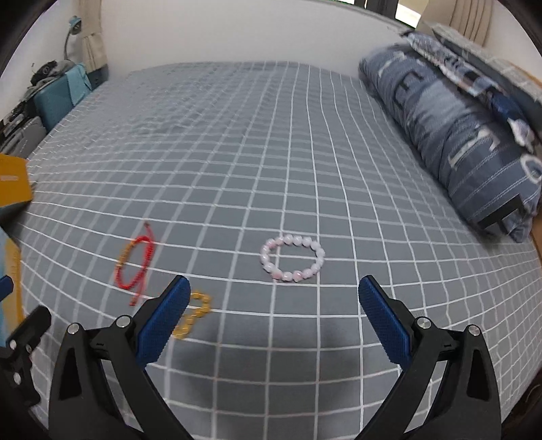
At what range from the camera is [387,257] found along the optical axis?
0.847 feet

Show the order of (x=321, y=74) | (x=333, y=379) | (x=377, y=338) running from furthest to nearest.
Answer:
(x=321, y=74) → (x=377, y=338) → (x=333, y=379)

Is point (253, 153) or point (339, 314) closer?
point (339, 314)

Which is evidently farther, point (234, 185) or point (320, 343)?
point (234, 185)

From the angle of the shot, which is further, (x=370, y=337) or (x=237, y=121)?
(x=237, y=121)

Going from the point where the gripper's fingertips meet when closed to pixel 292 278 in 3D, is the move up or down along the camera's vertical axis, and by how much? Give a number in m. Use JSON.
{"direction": "down", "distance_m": 0.028}

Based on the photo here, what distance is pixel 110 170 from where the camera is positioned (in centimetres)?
32.4

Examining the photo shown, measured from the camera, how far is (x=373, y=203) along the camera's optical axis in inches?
13.07

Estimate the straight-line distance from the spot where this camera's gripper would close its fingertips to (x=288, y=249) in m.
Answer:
0.127

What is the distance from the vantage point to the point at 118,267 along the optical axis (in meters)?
0.200

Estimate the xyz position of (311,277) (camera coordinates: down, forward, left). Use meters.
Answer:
(0.065, 0.234, -0.040)

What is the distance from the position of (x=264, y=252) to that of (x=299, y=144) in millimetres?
290

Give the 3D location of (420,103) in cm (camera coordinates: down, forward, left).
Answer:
(-32.9, 41.0, -39.9)

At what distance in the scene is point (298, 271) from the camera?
0.227 m

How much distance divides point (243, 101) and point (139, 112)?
0.353m

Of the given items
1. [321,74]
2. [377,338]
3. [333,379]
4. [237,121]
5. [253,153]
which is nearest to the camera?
[333,379]

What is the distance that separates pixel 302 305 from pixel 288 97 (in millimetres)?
637

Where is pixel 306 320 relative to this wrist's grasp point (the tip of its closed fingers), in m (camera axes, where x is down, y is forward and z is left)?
(0.068, 0.071, -0.030)

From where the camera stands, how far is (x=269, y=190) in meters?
0.326

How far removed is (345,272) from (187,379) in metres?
0.215

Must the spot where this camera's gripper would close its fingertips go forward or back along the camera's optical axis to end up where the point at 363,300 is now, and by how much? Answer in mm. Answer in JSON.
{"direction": "back", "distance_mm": 29}

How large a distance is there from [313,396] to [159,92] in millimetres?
946

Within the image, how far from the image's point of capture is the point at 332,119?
547 mm

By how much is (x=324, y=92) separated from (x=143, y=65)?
38.11 inches

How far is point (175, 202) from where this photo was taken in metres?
0.287

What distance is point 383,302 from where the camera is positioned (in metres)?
0.081

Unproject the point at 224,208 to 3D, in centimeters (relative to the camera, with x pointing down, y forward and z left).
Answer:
(-1.7, 29.0, 7.5)
